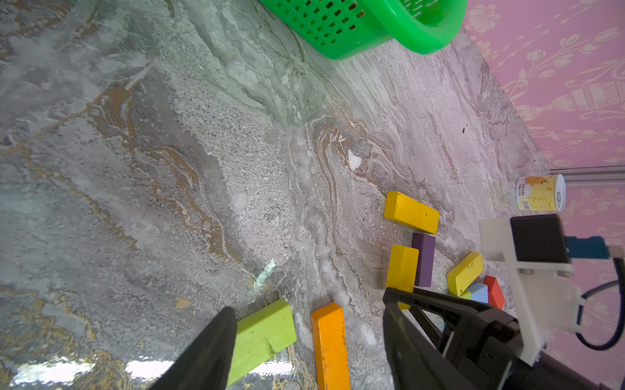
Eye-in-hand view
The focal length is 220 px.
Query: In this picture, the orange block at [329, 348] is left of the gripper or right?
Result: right
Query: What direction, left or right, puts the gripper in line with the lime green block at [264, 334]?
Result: left
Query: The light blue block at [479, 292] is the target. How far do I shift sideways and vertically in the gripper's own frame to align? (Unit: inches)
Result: right by 10.6 / down by 8.0
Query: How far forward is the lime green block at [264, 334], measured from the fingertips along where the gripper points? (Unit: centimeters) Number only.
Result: 3.8
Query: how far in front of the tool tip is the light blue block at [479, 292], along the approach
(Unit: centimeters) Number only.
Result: 18.0
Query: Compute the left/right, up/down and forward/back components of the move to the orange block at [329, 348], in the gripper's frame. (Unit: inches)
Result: right by 0.7 / down by 4.5 / forward by 2.0
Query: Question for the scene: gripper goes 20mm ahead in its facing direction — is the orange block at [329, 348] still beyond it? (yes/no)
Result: yes
